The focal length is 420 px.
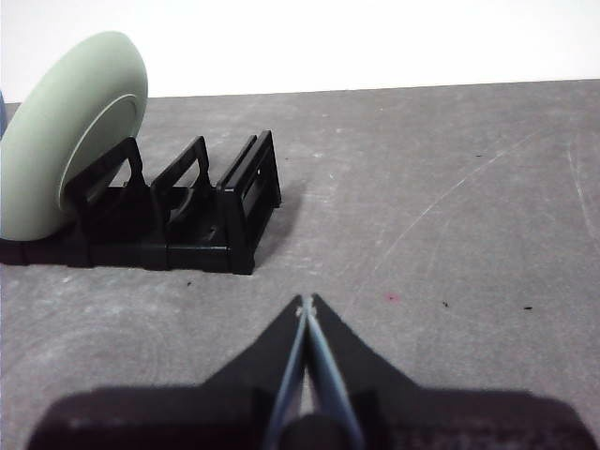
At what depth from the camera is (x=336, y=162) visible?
50.7 cm

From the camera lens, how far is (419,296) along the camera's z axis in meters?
0.30

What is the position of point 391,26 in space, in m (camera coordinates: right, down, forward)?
(0.137, -0.323, 0.694)

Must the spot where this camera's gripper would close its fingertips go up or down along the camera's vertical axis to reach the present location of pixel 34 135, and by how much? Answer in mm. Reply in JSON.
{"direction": "up", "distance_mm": 84}

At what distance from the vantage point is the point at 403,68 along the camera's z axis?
2.374 feet

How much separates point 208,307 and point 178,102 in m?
0.56

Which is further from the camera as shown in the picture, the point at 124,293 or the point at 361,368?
the point at 124,293

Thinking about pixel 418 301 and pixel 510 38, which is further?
pixel 510 38

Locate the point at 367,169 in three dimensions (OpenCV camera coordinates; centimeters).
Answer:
(6.9, -6.2, 48.1)

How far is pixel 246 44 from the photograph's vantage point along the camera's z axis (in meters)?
0.75

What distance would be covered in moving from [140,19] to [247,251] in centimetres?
62.1

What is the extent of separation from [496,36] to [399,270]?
0.53 m

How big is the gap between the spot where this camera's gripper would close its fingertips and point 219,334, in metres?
0.18

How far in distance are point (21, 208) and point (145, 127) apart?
1.284ft

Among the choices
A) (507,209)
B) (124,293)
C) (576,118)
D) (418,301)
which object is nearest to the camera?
(418,301)

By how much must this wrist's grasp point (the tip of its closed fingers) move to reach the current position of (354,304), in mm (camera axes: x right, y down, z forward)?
(34, 32, 170)

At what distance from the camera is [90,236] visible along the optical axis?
361 millimetres

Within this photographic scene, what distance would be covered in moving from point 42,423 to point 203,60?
807mm

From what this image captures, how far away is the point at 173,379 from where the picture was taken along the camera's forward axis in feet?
0.86

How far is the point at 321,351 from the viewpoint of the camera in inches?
3.82

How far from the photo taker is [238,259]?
0.34 meters

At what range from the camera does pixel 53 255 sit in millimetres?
371

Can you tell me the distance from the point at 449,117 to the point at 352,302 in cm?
38.8

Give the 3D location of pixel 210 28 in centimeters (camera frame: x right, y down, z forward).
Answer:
(-17.0, -34.2, 74.3)

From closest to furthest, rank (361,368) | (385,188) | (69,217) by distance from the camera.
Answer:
(361,368), (69,217), (385,188)

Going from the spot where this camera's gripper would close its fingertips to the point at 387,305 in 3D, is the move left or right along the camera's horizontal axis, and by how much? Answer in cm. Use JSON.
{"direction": "right", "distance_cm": 5.7}

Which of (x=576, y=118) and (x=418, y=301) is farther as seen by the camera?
(x=576, y=118)
